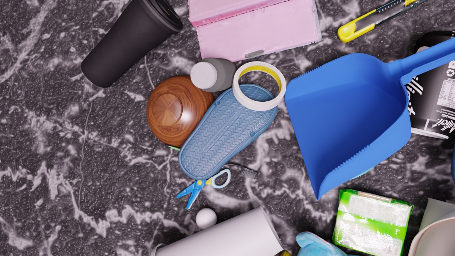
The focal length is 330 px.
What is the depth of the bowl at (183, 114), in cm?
62.8
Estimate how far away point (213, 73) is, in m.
0.549
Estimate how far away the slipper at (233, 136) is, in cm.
59.7
